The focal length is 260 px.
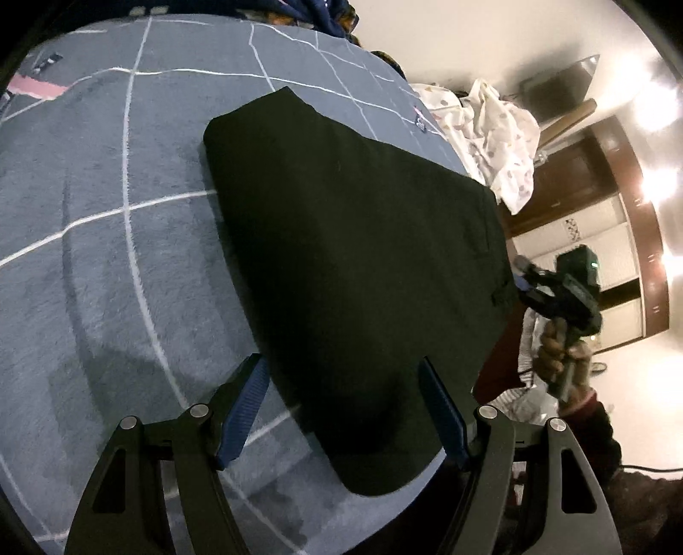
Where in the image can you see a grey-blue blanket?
(107, 256)

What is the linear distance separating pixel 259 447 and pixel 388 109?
428mm

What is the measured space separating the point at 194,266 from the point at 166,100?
0.128 m

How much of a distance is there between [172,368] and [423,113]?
60.9cm

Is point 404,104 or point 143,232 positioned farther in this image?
point 404,104

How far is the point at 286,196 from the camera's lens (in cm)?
11.2

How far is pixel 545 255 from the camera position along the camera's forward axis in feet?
10.399

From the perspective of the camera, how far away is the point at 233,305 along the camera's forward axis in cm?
12.3

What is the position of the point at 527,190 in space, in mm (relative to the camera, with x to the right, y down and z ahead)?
(832, -442, 910)

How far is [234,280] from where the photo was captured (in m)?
0.127

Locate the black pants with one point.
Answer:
(359, 265)

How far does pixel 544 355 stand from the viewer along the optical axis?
28.6 centimetres

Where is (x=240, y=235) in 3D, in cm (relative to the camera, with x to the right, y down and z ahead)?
(-4.8, -2.5, 11.6)

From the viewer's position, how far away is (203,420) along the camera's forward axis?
64 mm

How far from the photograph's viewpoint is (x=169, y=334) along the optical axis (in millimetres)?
98

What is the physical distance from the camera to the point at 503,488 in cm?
4.1

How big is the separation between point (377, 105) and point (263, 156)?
294mm

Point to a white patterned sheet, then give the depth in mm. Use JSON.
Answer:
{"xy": [491, 132], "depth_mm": 764}

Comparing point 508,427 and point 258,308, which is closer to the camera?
point 508,427

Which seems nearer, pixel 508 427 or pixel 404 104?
pixel 508 427
